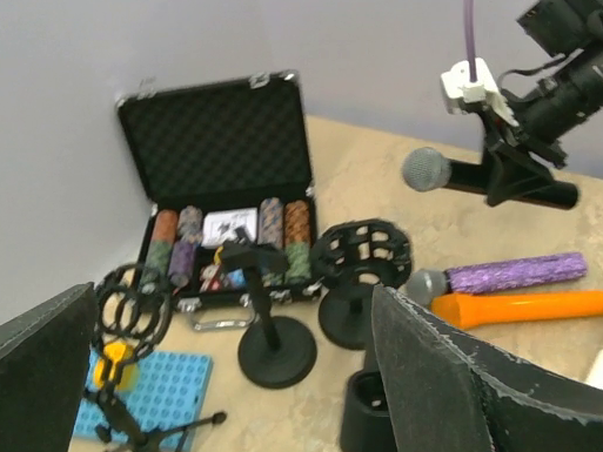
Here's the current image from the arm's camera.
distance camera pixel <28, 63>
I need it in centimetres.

65 cm

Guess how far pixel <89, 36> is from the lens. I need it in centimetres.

72 cm

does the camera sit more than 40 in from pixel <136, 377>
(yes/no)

no

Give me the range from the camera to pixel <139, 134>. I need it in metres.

0.82 m

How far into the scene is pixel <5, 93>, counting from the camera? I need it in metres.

0.63 m

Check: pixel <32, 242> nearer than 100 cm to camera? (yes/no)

yes

